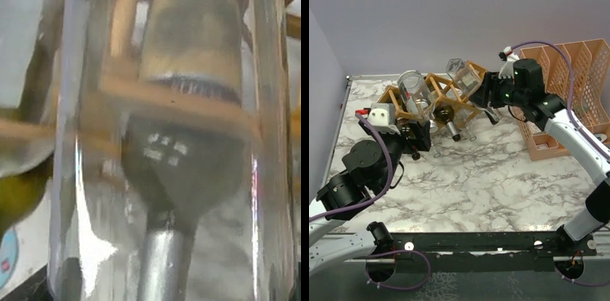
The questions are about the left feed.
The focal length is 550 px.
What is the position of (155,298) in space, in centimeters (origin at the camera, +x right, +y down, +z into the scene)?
(0.1, 3.0, 10.8)

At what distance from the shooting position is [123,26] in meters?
0.129

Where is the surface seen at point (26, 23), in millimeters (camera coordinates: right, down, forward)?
(-74, -76, 348)

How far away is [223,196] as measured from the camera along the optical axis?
0.116 m

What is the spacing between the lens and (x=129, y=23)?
0.422 ft

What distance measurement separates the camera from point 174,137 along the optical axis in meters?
0.119

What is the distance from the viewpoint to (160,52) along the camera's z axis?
4.93 inches

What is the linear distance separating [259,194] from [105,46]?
4.8 centimetres

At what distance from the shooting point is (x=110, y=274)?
11.1cm

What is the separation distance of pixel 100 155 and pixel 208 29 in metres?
0.039

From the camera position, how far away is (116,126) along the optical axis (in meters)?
0.120

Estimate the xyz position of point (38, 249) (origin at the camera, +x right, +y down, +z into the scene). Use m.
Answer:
(-0.111, 0.101, 0.558)

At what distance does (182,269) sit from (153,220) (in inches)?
0.47

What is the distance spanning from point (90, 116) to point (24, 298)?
4.0 cm

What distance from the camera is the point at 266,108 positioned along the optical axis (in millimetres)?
126

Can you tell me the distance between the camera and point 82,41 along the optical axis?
130 millimetres
